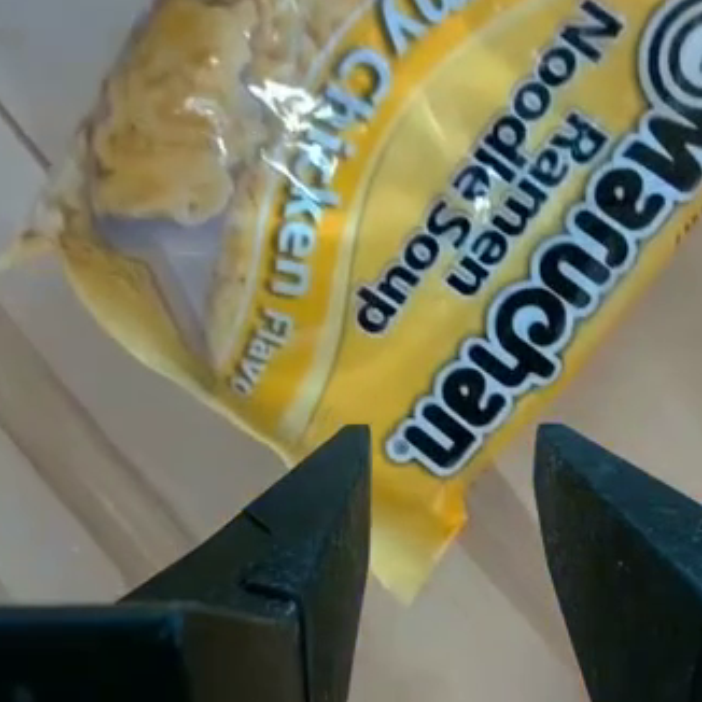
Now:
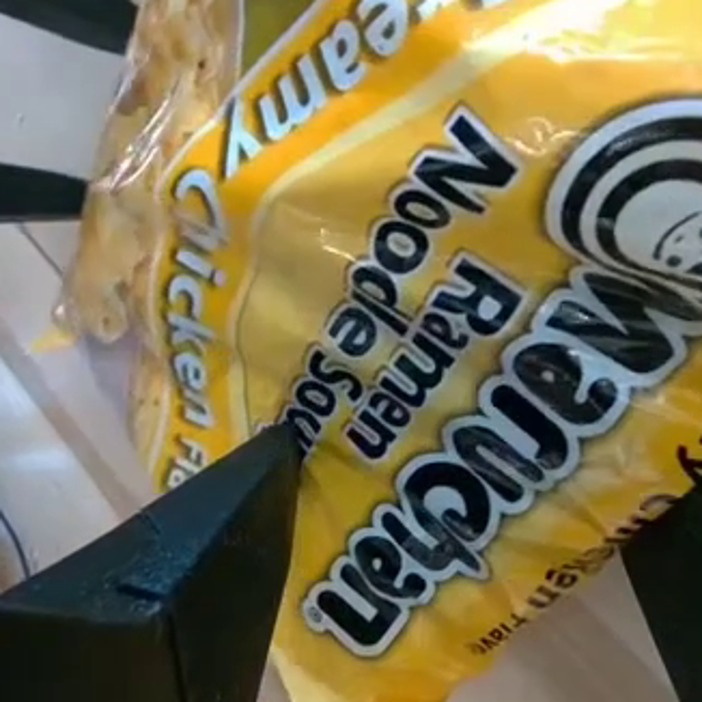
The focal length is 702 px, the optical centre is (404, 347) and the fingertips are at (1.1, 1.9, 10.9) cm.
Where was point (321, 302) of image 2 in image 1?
[450, 159]
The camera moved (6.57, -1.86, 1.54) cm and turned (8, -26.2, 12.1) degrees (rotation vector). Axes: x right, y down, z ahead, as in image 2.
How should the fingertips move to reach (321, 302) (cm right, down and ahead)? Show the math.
In image 1: (450, 159)
Lens distortion: small
Corrected for the turn = (450, 159) rotated by (-8, 26.2, -12.1) degrees = (761, 201)
Shift in x = 761 − 321 = 440 px
Pixels from centre = 761 − 404 = 357 px
Depth = (focal length × move right − pixels from centre × move ahead) ÷ shift = (702 × 6.57 − 357 × 1.54) ÷ 440 = (4612.14 − 549.78) ÷ 440 = 4062.36 ÷ 440 = 9.2 cm
Right of the camera = (x − centre x) × depth ÷ focal length = (321 − 404) × 9.2 ÷ 702 = -1.1 cm
Down from the camera = (y − centre y) × depth ÷ focal length = (302 − 347) × 9.2 ÷ 702 = -0.6 cm
Offset = (right, down, depth) − fingertips = (-1.1, -0.6, 9.2) − (1.1, 1.9, 10.9) = (-2.2, -2.5, -1.7) cm
Between the fingers? no
